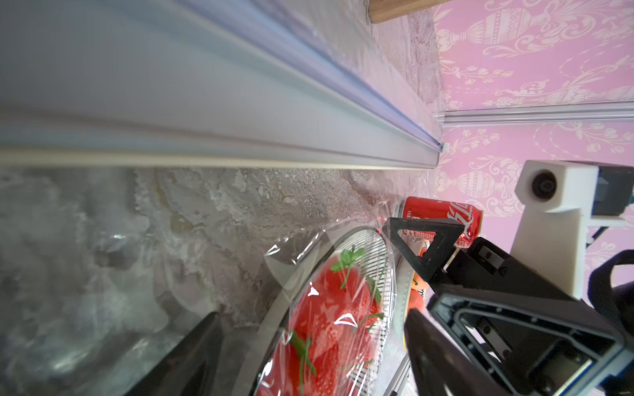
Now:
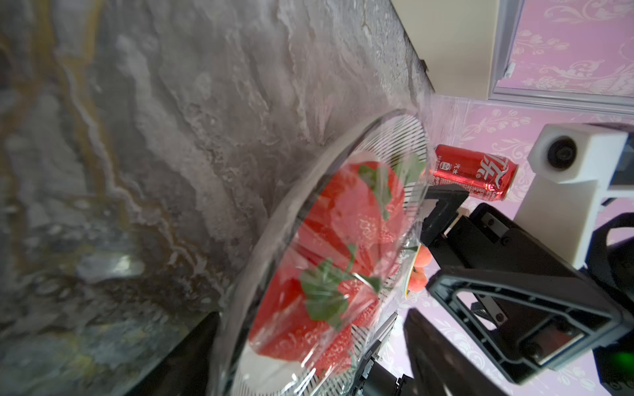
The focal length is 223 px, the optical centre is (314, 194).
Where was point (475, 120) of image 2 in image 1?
[448, 143]
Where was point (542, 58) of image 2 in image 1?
[493, 85]
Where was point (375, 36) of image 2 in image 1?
[299, 193]
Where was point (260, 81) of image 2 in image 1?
[180, 326]
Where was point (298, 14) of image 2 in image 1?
[209, 253]
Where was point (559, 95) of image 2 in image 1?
[520, 110]
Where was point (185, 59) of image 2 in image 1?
[100, 376]
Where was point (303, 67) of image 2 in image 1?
[224, 280]
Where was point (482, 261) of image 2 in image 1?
hidden
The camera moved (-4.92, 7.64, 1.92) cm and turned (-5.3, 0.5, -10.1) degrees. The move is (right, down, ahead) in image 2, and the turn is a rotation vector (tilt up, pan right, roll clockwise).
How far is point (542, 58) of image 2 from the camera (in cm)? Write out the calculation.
Same point in image 1: (493, 85)
Lens distortion: small, but non-square pixels can throw off triangulation
Depth by eye ≈ 54.8 cm
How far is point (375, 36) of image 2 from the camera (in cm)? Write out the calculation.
Same point in image 1: (299, 193)
Lens distortion: small, but non-square pixels can throw off triangulation
Depth by eye ≈ 14.1 cm
